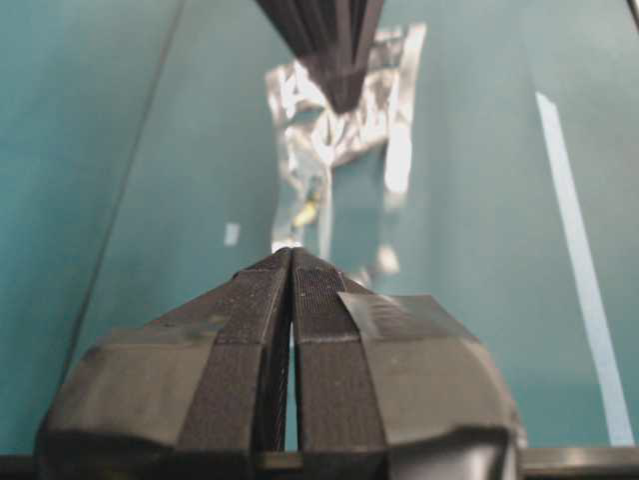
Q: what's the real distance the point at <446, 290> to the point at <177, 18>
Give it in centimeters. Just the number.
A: 37.3
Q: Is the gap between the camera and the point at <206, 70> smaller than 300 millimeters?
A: No
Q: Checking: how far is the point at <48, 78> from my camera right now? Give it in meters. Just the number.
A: 0.547
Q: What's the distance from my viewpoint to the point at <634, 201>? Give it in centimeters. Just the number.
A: 51.1
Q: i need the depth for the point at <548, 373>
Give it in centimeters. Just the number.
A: 41.1
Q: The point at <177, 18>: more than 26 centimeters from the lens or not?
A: Yes
